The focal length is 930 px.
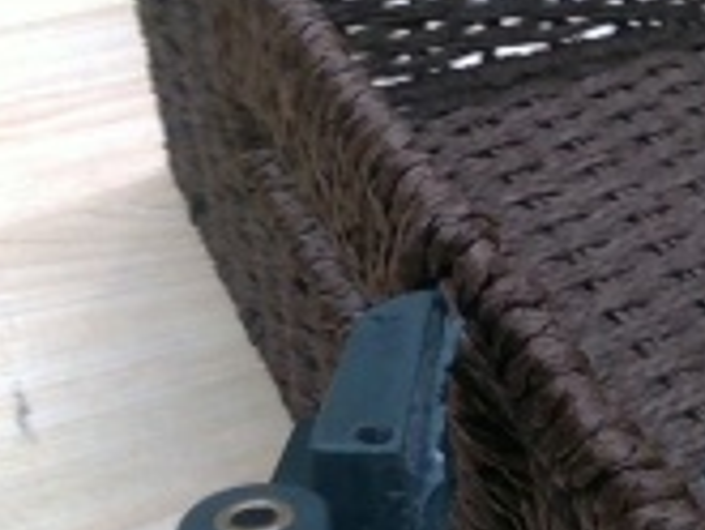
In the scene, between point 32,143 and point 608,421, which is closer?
point 608,421

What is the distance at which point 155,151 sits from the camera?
0.299 m

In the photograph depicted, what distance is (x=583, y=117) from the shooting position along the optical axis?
0.276 meters

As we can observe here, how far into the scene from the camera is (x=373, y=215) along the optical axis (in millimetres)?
120

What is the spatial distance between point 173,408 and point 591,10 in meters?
0.177

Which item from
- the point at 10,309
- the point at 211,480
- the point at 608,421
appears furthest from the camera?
the point at 10,309

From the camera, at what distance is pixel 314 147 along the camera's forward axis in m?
0.142

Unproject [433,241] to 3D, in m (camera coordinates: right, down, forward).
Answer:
(0.009, -0.003, 0.102)

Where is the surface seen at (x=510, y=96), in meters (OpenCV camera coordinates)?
(0.050, -0.052, 0.285)

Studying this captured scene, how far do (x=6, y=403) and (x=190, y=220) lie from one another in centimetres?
7.2

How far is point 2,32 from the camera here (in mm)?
342

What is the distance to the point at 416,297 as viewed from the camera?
9.8 centimetres

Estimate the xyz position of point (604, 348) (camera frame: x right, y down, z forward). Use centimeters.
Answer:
(6.1, 2.0, 21.5)

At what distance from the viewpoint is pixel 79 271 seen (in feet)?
0.877

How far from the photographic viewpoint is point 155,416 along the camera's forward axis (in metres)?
0.234

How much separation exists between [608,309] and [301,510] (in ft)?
0.554

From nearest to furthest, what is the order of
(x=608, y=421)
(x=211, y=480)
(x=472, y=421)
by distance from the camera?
(x=608, y=421)
(x=472, y=421)
(x=211, y=480)

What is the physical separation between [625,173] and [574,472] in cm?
18.8

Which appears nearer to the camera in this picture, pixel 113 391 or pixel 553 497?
pixel 553 497

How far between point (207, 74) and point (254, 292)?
0.052 m

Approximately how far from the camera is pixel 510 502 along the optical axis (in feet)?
0.337

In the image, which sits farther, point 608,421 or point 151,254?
point 151,254

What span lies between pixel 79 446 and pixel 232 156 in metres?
0.083
